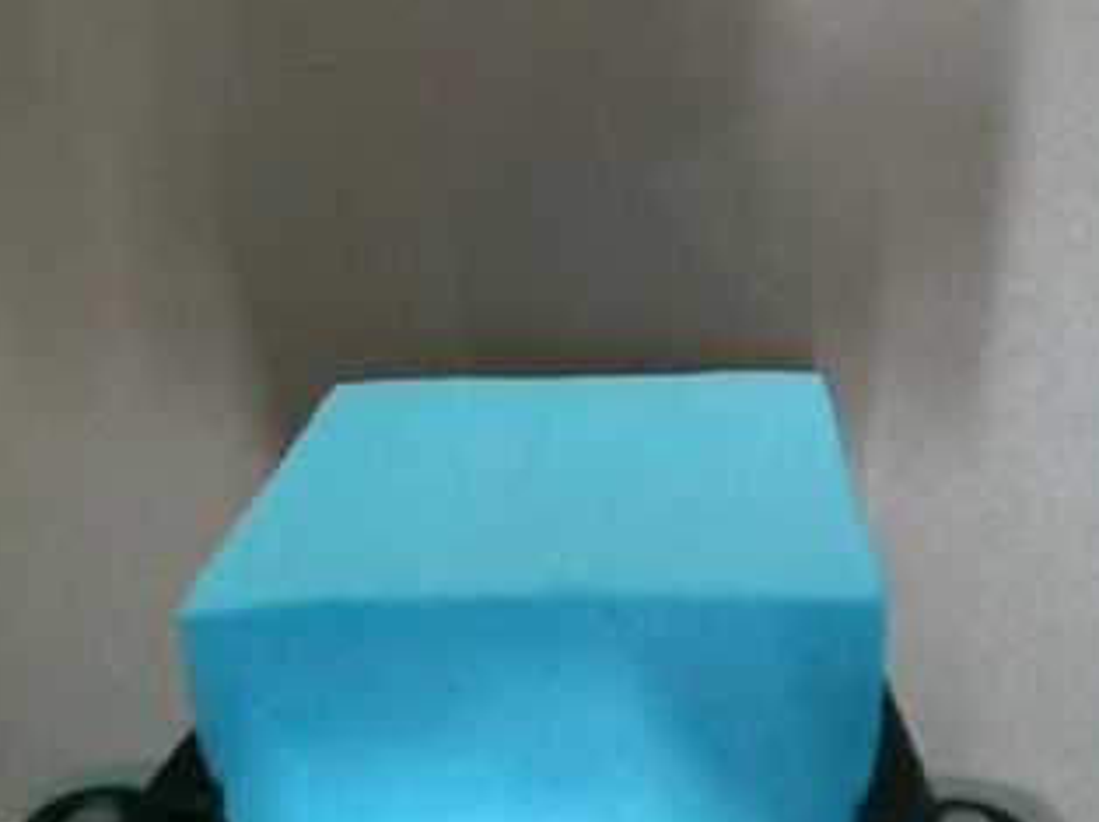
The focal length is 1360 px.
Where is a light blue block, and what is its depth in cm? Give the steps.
Pixel: (540, 638)
Endpoints: (197, 715), (876, 715)
Size in pixels = 876 − 197 = 679 px
Actual size ≈ 5.8 cm
Depth = focal length × actual size ÷ size in pixels = 1360 × 5.8 ÷ 679 = 11.6 cm
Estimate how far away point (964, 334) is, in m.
0.17
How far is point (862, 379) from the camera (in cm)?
17.1
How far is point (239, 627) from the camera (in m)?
0.11
